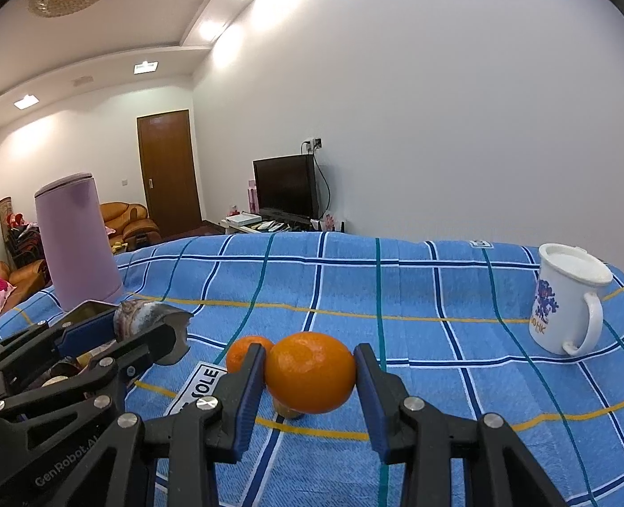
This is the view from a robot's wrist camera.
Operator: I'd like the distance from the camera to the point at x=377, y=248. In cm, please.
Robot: Around 36.3 cm.
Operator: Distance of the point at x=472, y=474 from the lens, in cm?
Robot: Around 4.8 cm.
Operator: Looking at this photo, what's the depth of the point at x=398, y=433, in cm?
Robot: Around 6.1 cm.
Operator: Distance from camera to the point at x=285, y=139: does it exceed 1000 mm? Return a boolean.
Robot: True
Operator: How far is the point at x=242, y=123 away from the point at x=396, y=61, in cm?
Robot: Around 187.2 cm.
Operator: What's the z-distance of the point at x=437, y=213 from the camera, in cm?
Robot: Around 127.4 cm.
